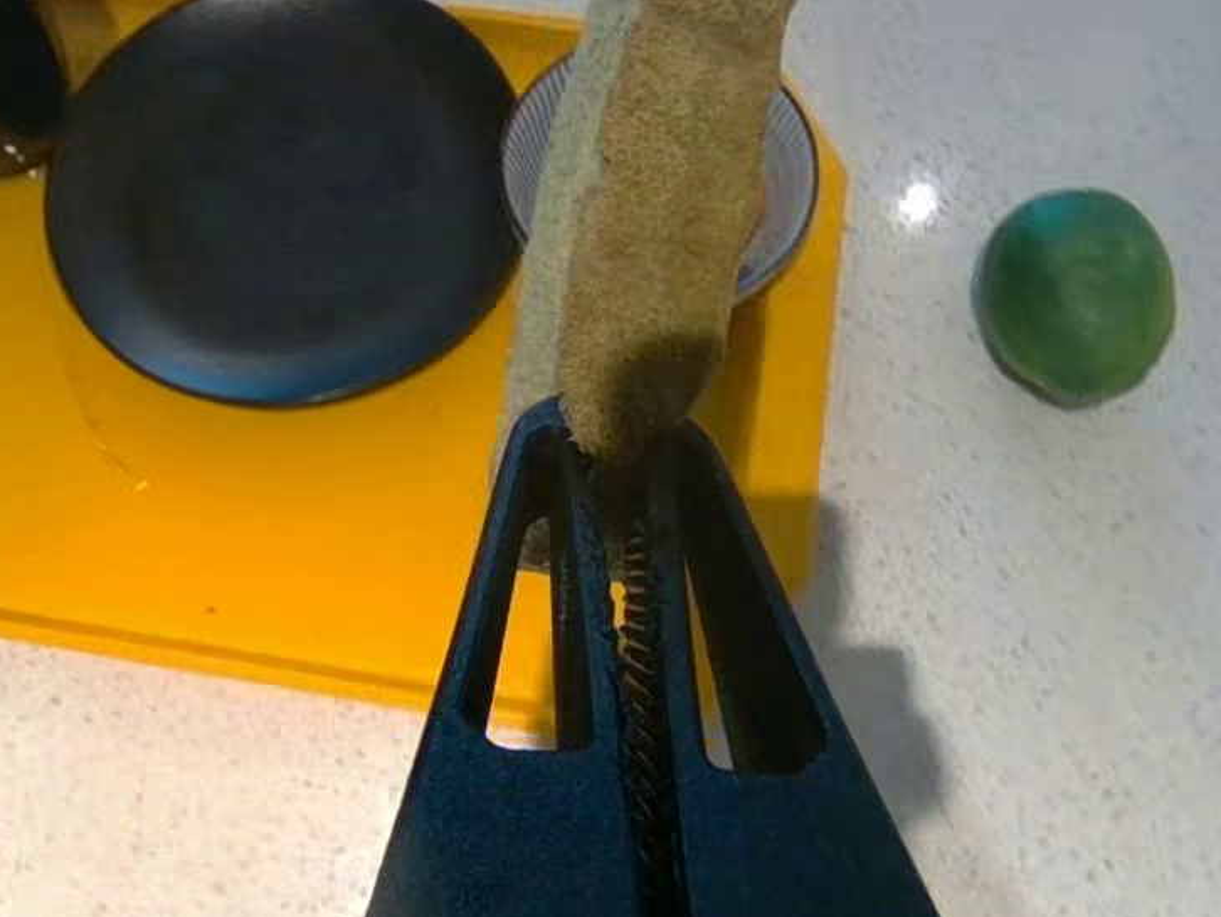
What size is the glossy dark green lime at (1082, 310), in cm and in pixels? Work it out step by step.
Physical size ≈ 8.1 cm
Opposite edges: (1028, 201), (1124, 394)
Apparent size = sqrt((1124 - 1028)^2 + (394 - 201)^2) = 216 px
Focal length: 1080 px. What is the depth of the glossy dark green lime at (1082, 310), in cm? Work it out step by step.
Distance = focal length * physical size / apparent size = 1080 * 8.1 / 216 = 40.5 cm
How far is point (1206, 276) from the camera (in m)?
0.45
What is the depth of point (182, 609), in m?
0.43
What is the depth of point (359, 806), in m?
0.41
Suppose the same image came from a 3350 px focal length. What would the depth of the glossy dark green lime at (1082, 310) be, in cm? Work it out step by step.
Distance = focal length * physical size / apparent size = 3350 * 8.1 / 216 = 125.6 cm
